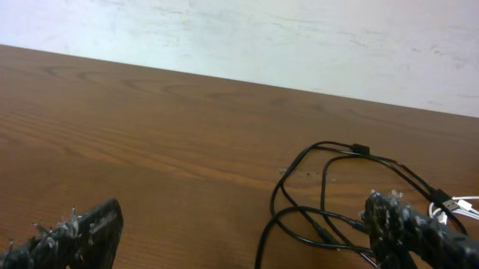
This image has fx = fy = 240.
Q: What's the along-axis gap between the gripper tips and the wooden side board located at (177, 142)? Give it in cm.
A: ~26.3 cm
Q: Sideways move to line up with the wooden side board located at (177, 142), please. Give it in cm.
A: left 9.5 cm
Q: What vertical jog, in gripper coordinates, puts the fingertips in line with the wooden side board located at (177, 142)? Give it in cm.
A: down 9.7 cm
